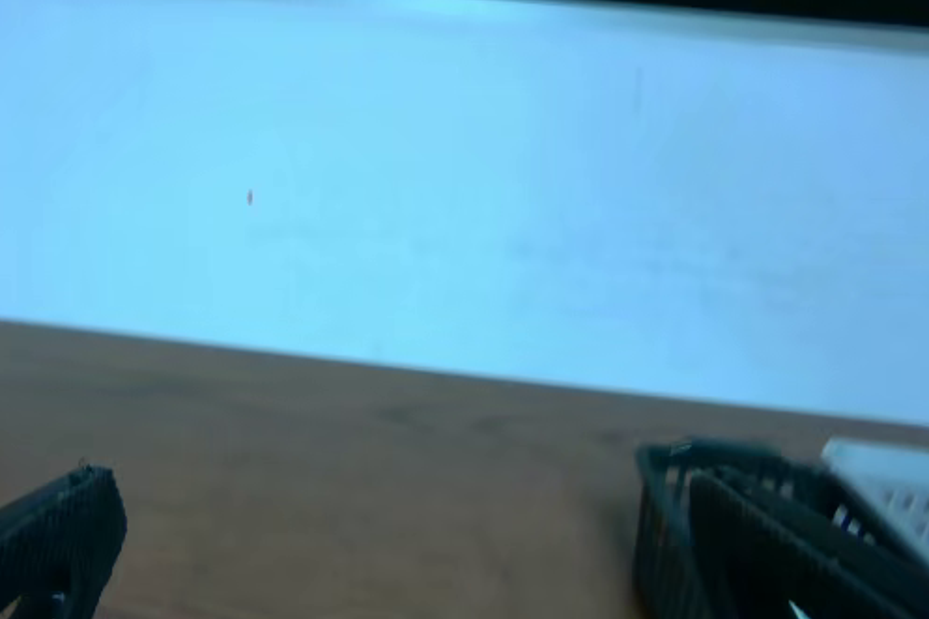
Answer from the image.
How far left/right must the TCP travel to sit in line with the dark basket located at 668,582?
15.2 cm to the right
Does the TCP fall short of the dark basket located at 668,582 after 10 cm along its heading?
yes
To aim straight at the dark basket located at 668,582, how far up or down in the gripper's frame should the gripper travel?
22.3 cm down
